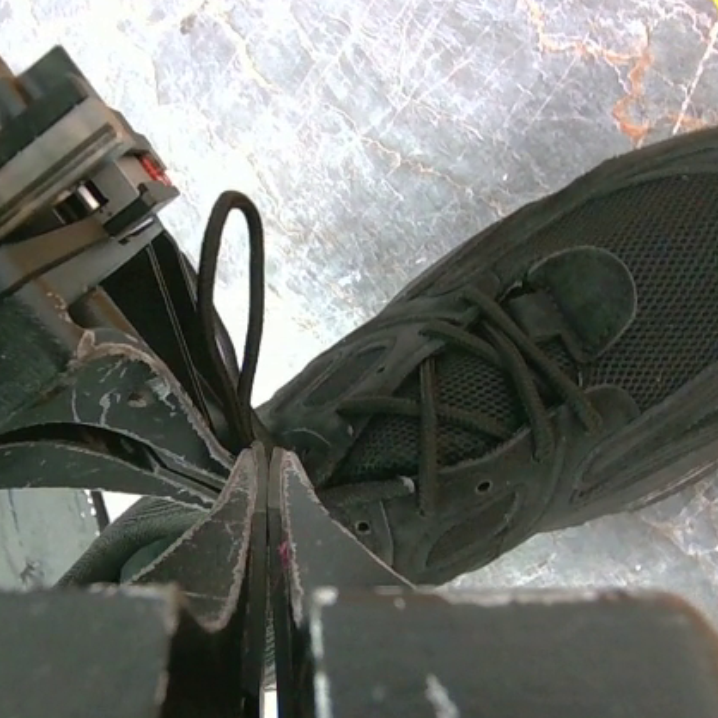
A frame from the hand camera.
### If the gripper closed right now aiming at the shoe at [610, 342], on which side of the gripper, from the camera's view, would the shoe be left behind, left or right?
right

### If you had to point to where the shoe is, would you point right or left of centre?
right

